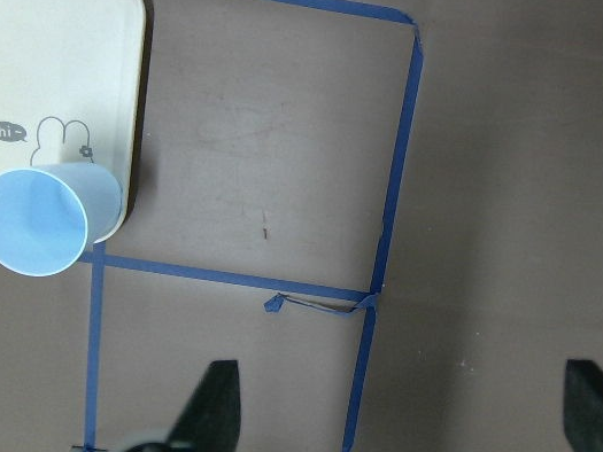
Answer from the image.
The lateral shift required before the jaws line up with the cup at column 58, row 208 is 26.6 centimetres left.
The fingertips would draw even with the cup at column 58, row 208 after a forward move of 27.5 centimetres.
